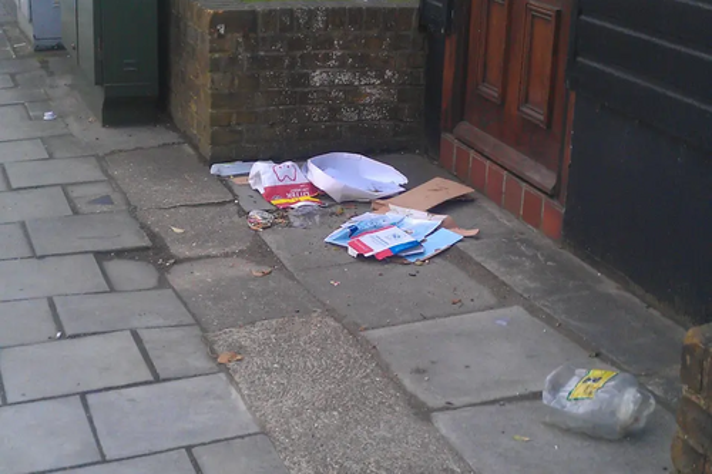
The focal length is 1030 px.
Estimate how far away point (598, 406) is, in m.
3.633
